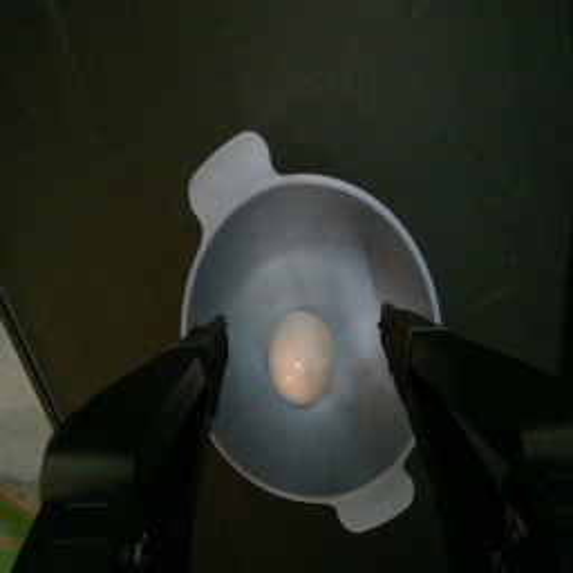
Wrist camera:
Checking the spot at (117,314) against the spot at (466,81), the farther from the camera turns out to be the spot at (117,314).
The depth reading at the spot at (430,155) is 23.2 centimetres.
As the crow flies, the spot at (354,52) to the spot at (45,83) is 21.4 centimetres.
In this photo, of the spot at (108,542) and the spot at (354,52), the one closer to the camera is the spot at (108,542).
